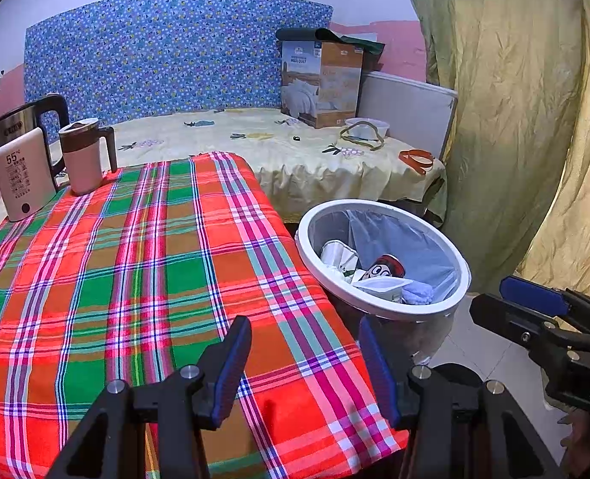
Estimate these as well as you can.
distance from camera to the point at (206, 48): 45.4 inches
depth of the point at (298, 259): 11.7 inches
camera depth of the point at (517, 157): 26.6 inches
depth to the point at (403, 38): 41.3 inches
depth reading for the point at (124, 73): 39.6 inches
the point at (124, 73) → the point at (206, 48) length: 19.0 inches
the point at (449, 324) distance from lens: 11.9 inches
